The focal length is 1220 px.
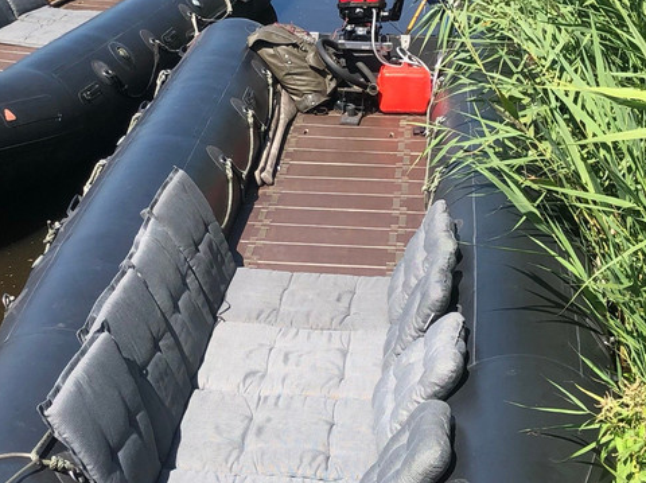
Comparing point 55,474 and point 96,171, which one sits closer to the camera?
point 55,474

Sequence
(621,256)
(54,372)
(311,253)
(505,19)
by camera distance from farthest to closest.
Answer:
(311,253), (505,19), (54,372), (621,256)

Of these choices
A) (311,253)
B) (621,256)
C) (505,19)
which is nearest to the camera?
(621,256)

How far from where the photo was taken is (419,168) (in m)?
7.49

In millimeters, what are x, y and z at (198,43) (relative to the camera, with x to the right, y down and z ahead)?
(-854, -1355, 8300)

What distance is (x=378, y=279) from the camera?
613cm

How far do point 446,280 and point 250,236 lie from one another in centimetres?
190

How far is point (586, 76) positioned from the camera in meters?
4.79

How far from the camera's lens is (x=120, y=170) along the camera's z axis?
6.22 metres

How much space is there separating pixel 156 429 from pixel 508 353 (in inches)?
54.4

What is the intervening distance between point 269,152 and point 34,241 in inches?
68.6

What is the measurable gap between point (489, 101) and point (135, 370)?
1.83 meters

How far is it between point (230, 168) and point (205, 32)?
6.86 feet

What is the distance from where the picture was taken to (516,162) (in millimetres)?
4321

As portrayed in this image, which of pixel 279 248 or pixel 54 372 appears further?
pixel 279 248

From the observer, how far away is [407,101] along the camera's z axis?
8055 millimetres

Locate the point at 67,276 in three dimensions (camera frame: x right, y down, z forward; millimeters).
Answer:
(-1098, 151, 5201)

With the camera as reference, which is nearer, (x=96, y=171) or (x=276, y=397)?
(x=276, y=397)

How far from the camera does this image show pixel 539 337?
4.64 meters

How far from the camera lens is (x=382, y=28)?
876 cm

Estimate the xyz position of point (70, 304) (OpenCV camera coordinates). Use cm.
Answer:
(-104, 26, 500)

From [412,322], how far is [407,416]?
0.63 m

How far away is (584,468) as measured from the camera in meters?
4.12
